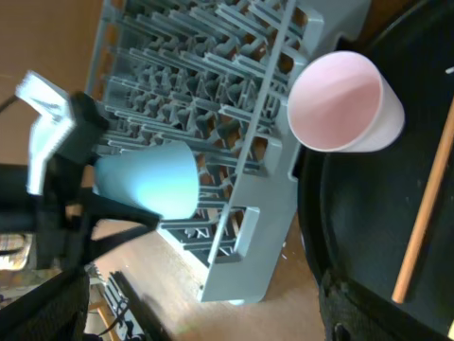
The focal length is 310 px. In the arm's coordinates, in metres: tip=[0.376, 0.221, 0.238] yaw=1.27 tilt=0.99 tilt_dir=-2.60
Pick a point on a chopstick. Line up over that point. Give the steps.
Chopstick: at (449, 131)
Where the gripper would land: (422, 245)
Gap right in the image: about 0.027 m
Gap up in the image: about 0.090 m
Image right, in the arm's axes = (cos(yaw), sin(yaw)) = (cos(1.27), sin(1.27)) = (0.296, 0.955)
Image up, in the arm's axes = (-sin(yaw), cos(yaw)) = (-0.955, 0.296)
Move = gap right * image right + gap up * image up = 0.027 * (0.296, 0.955) + 0.090 * (-0.955, 0.296) = (-0.078, 0.052) m
Target = tip + move = (0.376, 0.221) + (-0.078, 0.052) = (0.298, 0.273) m
Length of the move = sqrt((-0.078)^2 + 0.052^2) = 0.094 m
Lined up before the move (within 0.02 m)? 0.094 >= 0.02, so no
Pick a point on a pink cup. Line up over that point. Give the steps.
Pink cup: at (344, 108)
Where the gripper would land: (422, 245)
Gap right in the image: about -0.033 m
Gap up in the image: about 0.113 m
Image right, in the arm's axes = (cos(yaw), sin(yaw)) = (cos(1.27), sin(1.27)) = (0.296, 0.955)
Image up, in the arm's axes = (-sin(yaw), cos(yaw)) = (-0.955, 0.296)
Move = gap right * image right + gap up * image up = -0.033 * (0.296, 0.955) + 0.113 * (-0.955, 0.296) = (-0.118, 0.002) m
Target = tip + move = (0.376, 0.221) + (-0.118, 0.002) = (0.258, 0.223) m
Length of the move = sqrt((-0.118)^2 + 0.002^2) = 0.118 m
Lined up before the move (within 0.02 m)? 0.118 >= 0.02, so no
